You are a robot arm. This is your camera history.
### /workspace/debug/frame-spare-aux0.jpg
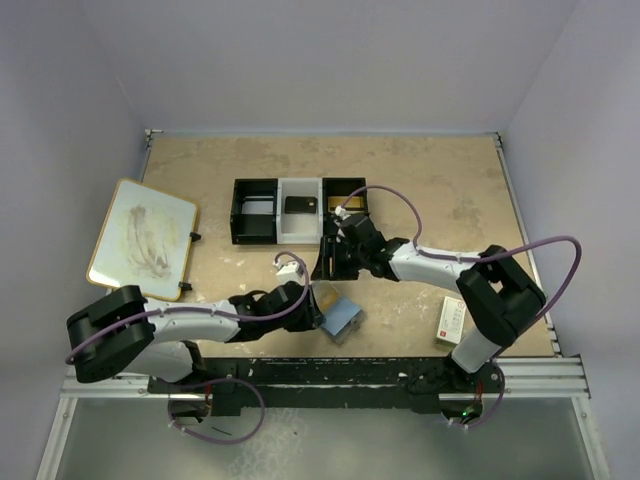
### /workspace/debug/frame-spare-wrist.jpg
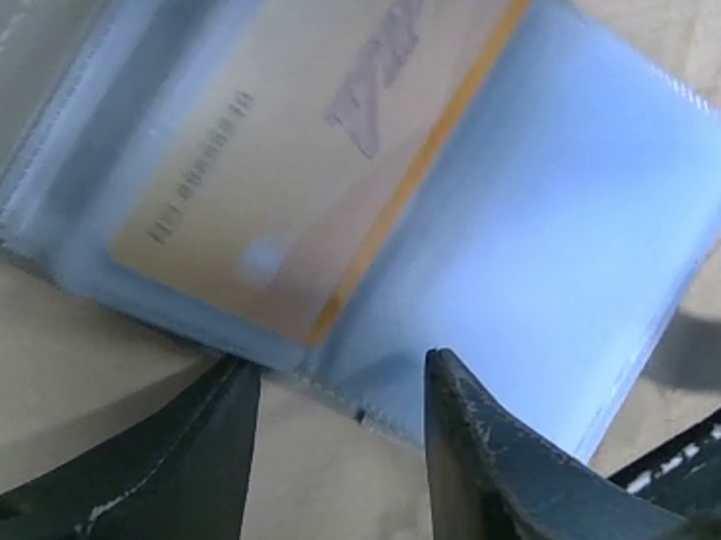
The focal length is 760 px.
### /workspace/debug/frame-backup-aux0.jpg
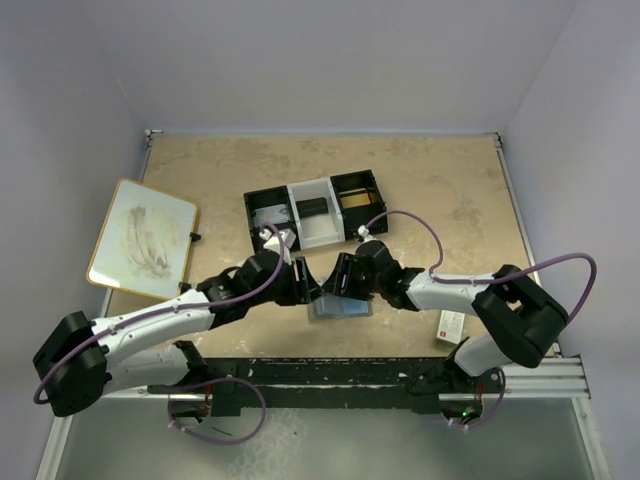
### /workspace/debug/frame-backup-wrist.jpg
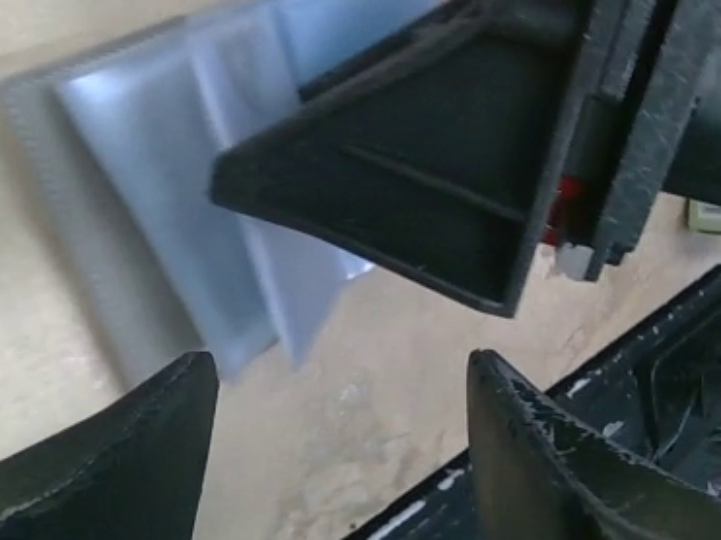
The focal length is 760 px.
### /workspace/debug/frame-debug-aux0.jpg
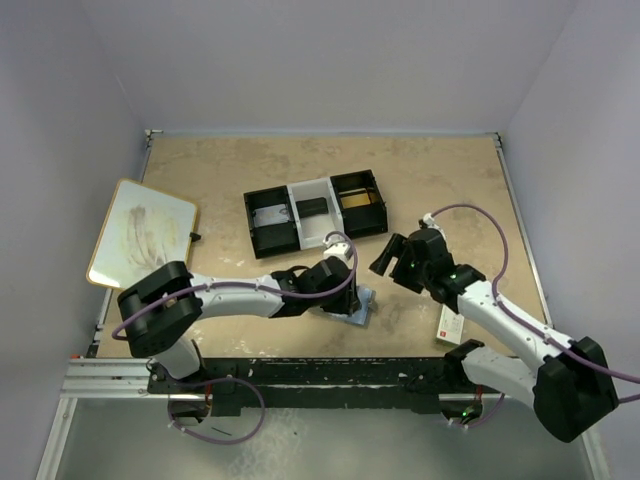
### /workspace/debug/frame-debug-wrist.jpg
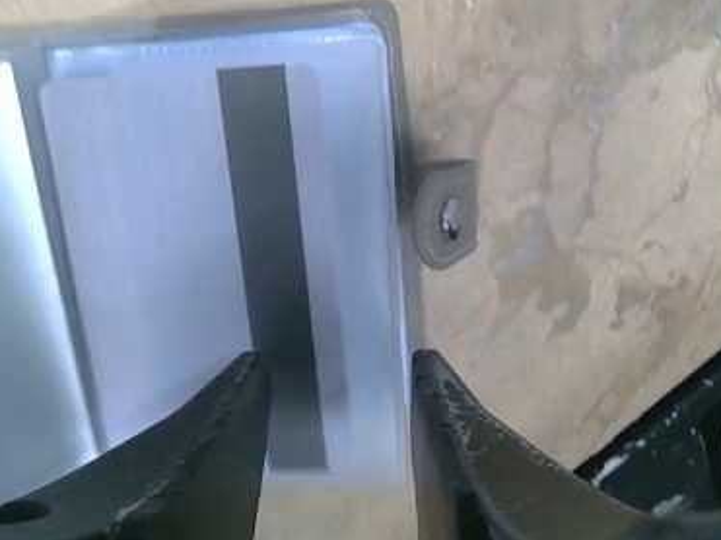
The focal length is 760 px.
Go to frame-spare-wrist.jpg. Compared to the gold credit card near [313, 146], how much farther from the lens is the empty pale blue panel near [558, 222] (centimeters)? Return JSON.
{"estimate_cm": 3.1}
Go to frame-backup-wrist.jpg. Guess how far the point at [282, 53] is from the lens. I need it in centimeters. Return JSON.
{"estimate_cm": 23.0}
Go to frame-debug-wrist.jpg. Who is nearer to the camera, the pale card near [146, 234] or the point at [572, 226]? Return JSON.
{"estimate": "pale card near [146, 234]"}
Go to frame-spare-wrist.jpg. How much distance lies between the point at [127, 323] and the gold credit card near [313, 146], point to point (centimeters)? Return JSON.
{"estimate_cm": 4.8}
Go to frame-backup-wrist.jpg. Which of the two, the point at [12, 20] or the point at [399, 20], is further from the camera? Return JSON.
{"estimate": "point at [399, 20]"}
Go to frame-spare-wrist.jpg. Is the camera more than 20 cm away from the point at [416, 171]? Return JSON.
{"estimate": false}
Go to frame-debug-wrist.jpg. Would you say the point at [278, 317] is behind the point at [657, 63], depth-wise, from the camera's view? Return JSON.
{"estimate": false}
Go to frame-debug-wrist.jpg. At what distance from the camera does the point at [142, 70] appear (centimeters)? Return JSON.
{"estimate_cm": 14.6}
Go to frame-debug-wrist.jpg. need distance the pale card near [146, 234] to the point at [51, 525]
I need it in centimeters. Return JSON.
{"estimate_cm": 9.2}
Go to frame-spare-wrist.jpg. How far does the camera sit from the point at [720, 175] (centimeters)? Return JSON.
{"estimate_cm": 16.3}
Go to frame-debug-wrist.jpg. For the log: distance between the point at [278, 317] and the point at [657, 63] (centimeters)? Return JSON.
{"estimate_cm": 14.8}
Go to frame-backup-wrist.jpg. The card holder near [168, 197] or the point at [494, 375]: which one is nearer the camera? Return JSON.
{"estimate": "point at [494, 375]"}
